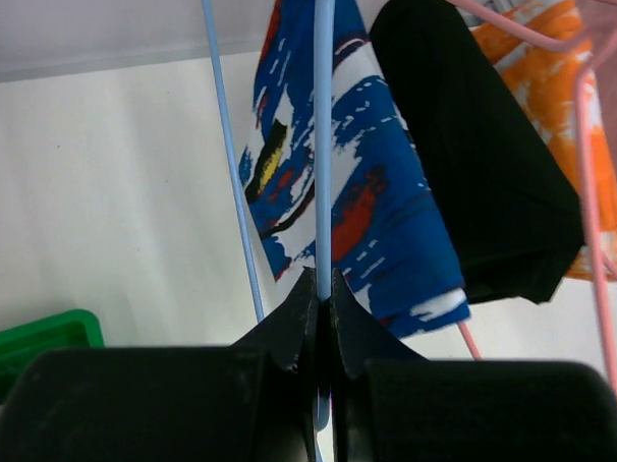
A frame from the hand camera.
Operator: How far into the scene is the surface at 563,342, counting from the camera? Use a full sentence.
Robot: The distance between the lens and the surface at 563,342 is 60.2 centimeters.
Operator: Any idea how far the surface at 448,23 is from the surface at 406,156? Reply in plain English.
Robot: Straight-line distance, the surface at 448,23 to the surface at 406,156: 13.5 centimeters.
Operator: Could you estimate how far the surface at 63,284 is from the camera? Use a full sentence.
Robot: The estimated depth of the surface at 63,284 from the camera is 43.8 centimeters.
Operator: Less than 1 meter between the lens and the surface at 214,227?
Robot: Yes.
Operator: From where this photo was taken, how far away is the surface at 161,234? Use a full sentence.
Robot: In camera coordinates, the surface at 161,234 has a depth of 47.8 centimeters.
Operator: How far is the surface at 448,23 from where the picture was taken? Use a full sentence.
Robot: The range from the camera to the surface at 448,23 is 29.4 centimeters.
